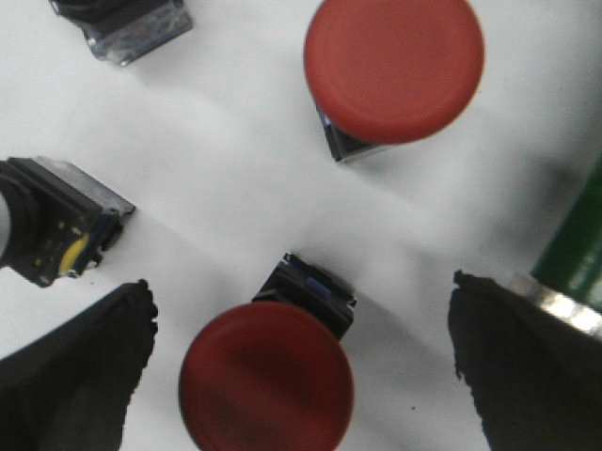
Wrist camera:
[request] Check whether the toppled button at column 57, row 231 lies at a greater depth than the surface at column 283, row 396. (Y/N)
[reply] Y
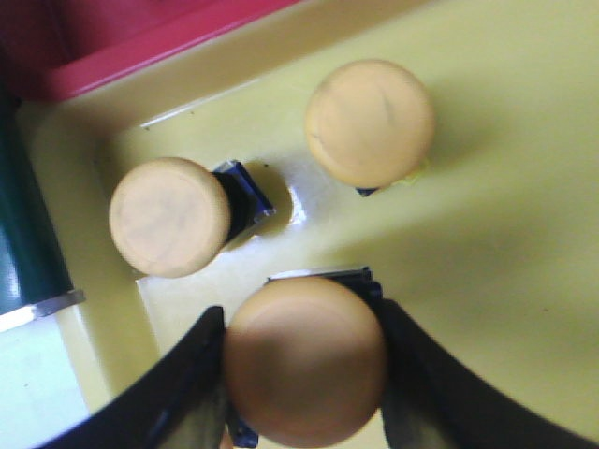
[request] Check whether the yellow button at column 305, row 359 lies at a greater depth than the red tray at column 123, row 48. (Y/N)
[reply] N
